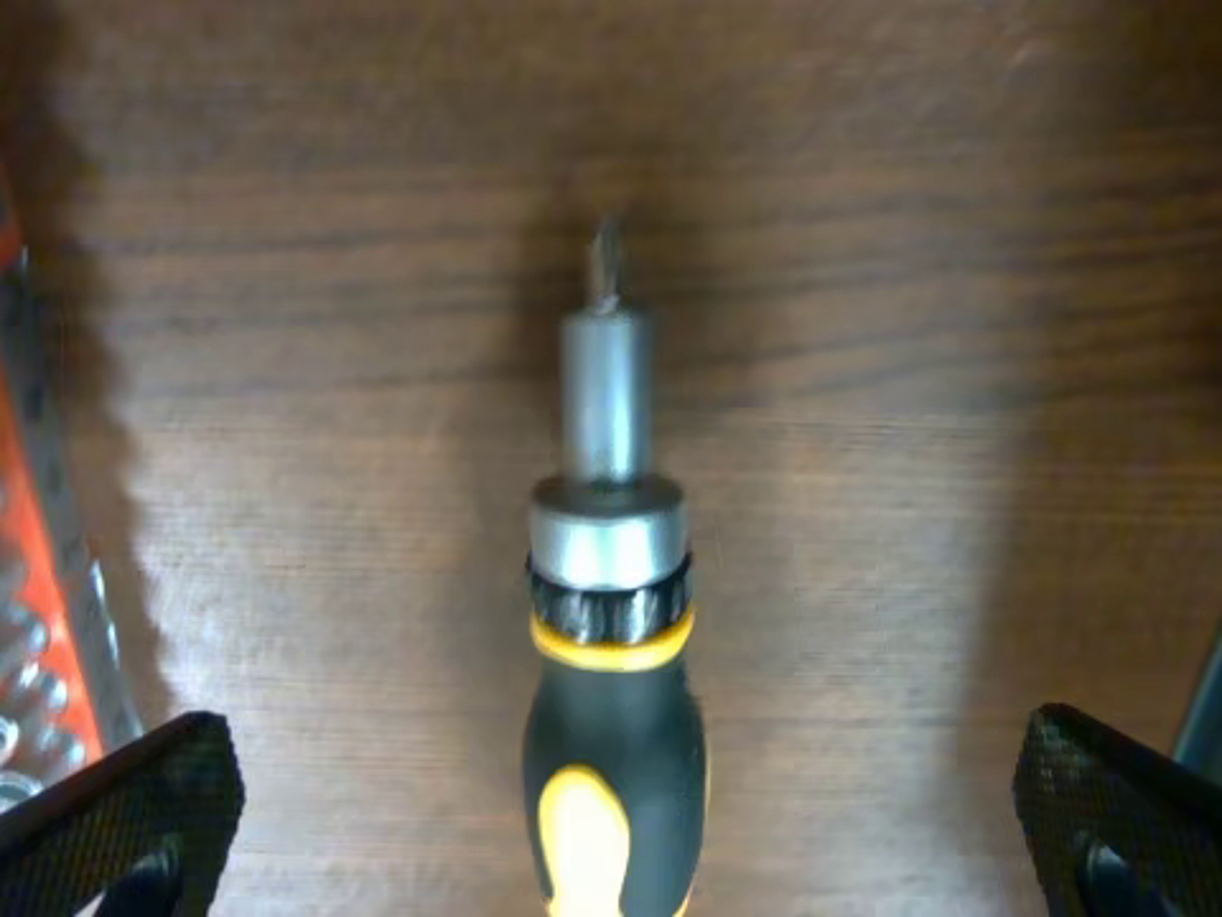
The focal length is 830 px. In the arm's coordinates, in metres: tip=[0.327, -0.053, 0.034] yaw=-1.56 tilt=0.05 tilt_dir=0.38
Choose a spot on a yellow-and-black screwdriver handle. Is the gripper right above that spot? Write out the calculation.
Yellow-and-black screwdriver handle: pixel (617, 767)
Where the gripper would land: (630, 646)
Error right in the picture ~ -0.002 m
Error up in the picture ~ -0.019 m
Picture right, in the arm's axes = (cos(yaw), sin(yaw)) = (cos(-1.56), sin(-1.56)) = (0.011, -1.000)
Picture up, in the arm's axes = (-sin(yaw), cos(yaw)) = (1.000, 0.011)
Move = error right * picture right + error up * picture up = -0.002 * (0.011, -1.000) + (-0.019) * (1.000, 0.011) = (-0.019, 0.002) m
Goal = tip + move = (0.327, -0.053) + (-0.019, 0.002) = (0.308, -0.051) m
Distance to move = sqrt((-0.019)**2 + 0.002**2) = 0.019 m
Lined up (within 0.02 m)? 0.019 < 0.02, so yes
